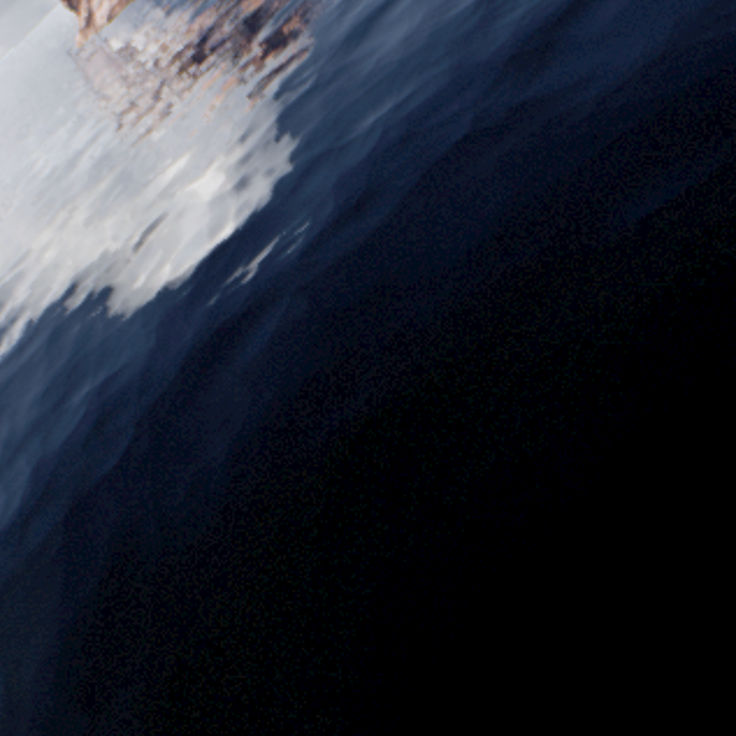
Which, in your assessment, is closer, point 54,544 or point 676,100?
point 676,100

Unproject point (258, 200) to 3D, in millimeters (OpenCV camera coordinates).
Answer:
(-5947, -9038, 40598)

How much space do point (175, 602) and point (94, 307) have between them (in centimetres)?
2761

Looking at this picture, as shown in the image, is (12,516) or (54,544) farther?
(12,516)

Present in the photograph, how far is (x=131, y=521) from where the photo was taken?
2755 centimetres

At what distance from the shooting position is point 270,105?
50.5 m

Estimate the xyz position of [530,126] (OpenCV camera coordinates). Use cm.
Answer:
(617, -916, 2850)

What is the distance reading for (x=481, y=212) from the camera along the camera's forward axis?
26.7m

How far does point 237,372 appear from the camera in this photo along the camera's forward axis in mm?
29902

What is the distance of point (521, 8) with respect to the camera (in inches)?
1417

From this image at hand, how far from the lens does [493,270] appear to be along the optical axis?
2409cm

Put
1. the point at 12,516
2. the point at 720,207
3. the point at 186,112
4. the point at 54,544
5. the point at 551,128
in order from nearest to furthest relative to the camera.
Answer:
the point at 720,207 → the point at 551,128 → the point at 54,544 → the point at 12,516 → the point at 186,112

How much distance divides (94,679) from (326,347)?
523 inches

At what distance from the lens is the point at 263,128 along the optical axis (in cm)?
4821

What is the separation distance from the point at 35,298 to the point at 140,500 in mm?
33002

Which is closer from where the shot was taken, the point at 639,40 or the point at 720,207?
the point at 720,207

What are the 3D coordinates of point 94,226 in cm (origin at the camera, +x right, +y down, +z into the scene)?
(-2140, -1100, 5835)

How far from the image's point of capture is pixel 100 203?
61920mm

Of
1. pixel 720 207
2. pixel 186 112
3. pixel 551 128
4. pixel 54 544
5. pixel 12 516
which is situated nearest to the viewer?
pixel 720 207

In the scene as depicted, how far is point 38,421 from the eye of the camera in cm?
3938

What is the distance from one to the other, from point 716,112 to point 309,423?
1578 cm

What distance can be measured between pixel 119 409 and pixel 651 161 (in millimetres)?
24550

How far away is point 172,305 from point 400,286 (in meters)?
16.1
